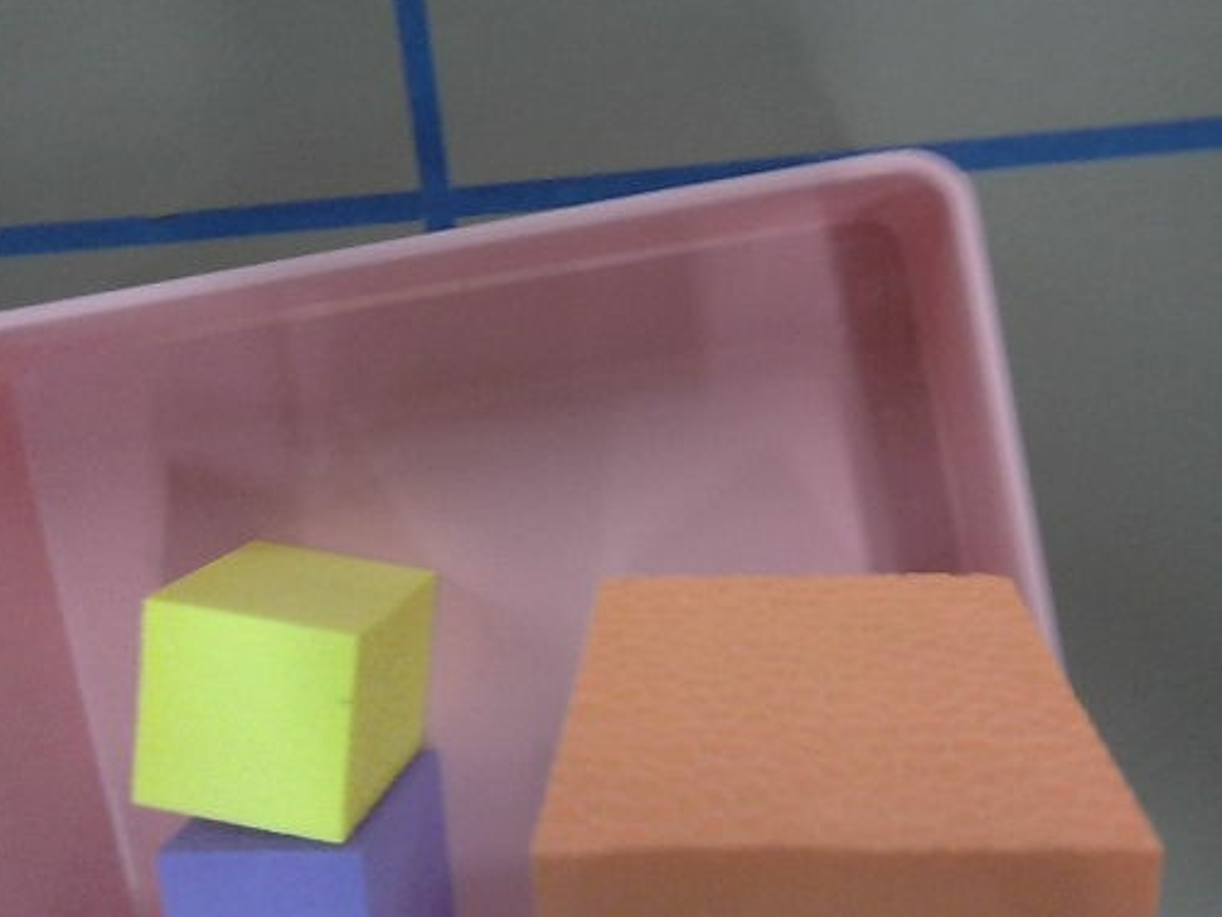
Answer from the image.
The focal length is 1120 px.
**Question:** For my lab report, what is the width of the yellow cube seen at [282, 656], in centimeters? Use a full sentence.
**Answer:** The span of the yellow cube seen at [282, 656] from edge to edge is 8.5 cm.

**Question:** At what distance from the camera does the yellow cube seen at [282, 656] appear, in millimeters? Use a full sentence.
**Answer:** In this image, the depth of the yellow cube seen at [282, 656] is roughly 294 mm.

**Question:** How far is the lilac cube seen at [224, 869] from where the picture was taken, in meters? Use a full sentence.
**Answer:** Relative to the camera, the lilac cube seen at [224, 869] sits at a depth of 0.297 m.

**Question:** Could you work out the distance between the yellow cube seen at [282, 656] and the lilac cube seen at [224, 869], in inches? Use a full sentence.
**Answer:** The straight-line distance between the yellow cube seen at [282, 656] and the lilac cube seen at [224, 869] is 2.4 in.

